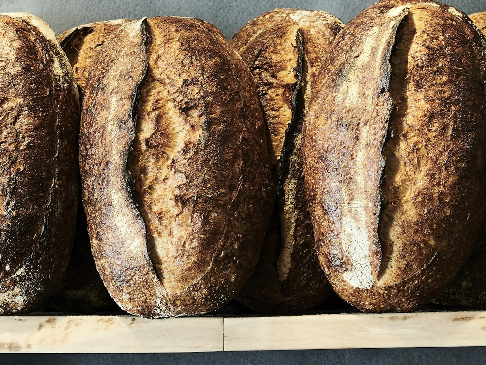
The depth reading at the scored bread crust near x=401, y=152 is 1.45 m.
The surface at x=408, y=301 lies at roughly 1.46 m from the camera.
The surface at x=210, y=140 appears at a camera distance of 1.46 m.
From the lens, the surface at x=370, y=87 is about 1.46 m away.
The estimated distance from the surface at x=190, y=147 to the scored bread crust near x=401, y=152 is 0.18 m.
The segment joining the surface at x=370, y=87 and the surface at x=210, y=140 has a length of 0.14 m.
